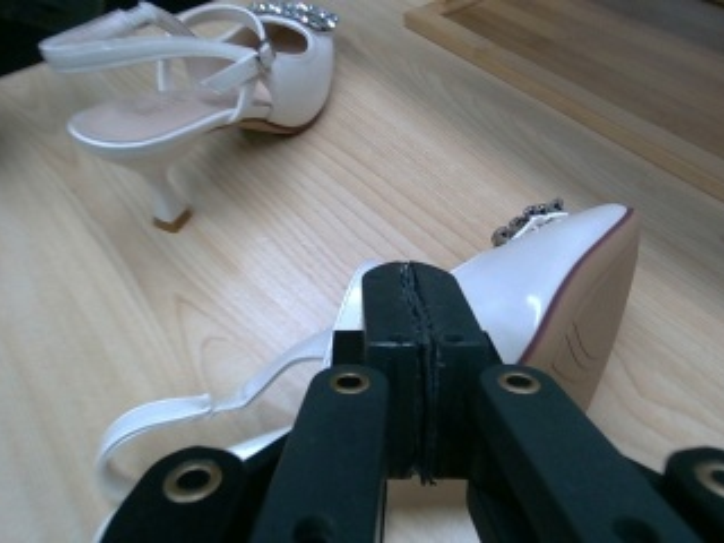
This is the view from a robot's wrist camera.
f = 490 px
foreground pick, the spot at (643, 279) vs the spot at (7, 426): the spot at (7, 426)
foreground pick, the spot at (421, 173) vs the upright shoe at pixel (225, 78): the upright shoe at pixel (225, 78)
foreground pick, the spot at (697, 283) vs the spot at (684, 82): the spot at (697, 283)
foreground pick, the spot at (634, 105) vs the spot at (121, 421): the spot at (121, 421)
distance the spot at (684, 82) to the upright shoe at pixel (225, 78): 30.0 centimeters
